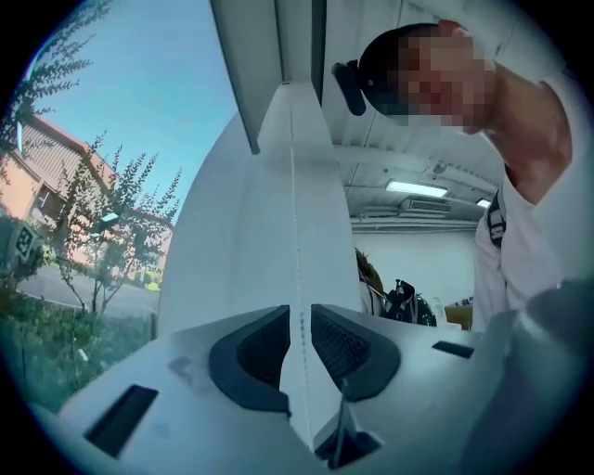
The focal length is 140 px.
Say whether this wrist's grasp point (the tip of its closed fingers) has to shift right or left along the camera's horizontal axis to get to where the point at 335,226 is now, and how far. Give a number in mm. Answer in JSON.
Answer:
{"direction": "right", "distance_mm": 56}

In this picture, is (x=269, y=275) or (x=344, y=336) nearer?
(x=344, y=336)

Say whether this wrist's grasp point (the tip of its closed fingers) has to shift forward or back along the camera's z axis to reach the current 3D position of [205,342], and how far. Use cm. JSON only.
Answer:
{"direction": "back", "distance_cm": 6.1}

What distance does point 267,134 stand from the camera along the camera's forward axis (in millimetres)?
346

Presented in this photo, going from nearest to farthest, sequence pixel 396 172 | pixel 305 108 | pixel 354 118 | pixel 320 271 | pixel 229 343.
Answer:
pixel 229 343 < pixel 320 271 < pixel 305 108 < pixel 354 118 < pixel 396 172

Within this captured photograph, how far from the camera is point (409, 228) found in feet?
8.338

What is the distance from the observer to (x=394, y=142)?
1.232 meters

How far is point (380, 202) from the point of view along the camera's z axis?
7.636 ft

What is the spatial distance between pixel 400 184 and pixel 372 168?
1.388 ft

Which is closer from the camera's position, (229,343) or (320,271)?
(229,343)

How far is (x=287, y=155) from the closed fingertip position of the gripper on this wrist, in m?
0.321

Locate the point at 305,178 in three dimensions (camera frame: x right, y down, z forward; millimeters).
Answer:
(15, -122, 277)

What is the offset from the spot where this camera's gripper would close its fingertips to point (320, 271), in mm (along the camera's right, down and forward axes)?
(27, 0, 105)

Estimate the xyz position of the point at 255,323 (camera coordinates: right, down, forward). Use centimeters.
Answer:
(-2.5, 5.0, 7.2)

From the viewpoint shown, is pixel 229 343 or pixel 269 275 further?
pixel 269 275

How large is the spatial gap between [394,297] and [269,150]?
2.364 ft

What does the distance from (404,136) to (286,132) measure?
1.678 m

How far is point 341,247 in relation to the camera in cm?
22.6

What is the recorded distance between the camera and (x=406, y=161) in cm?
136.8

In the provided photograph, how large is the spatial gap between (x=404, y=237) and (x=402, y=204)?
2.452ft

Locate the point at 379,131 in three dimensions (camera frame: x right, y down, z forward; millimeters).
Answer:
(851, -1123, 1149)

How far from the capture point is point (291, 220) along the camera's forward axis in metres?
0.249

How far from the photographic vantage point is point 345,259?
0.719 feet

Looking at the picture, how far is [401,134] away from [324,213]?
1.776 meters

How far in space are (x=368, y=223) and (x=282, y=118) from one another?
2359 millimetres

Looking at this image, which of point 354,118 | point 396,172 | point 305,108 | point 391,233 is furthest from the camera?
point 391,233

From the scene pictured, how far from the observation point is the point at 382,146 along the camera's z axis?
4.288 feet
